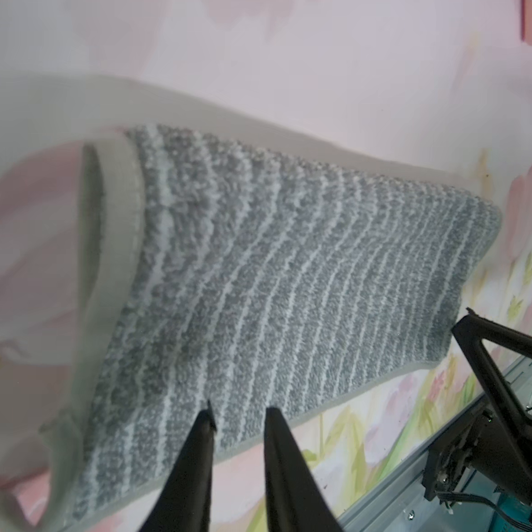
Question: Which way is the cloth at (280, 270) from the fingertips, left or right, and how far? [millimeters]
Answer: 15 to the right

Question: Along the tool's pointing axis, how far past the tip is the cloth at (280, 270)? [millimeters] Number only.
Answer: 40

Question: in my own camera frame should I move up or down so I'm pointing straight at the cloth at (280, 270)
Answer: up

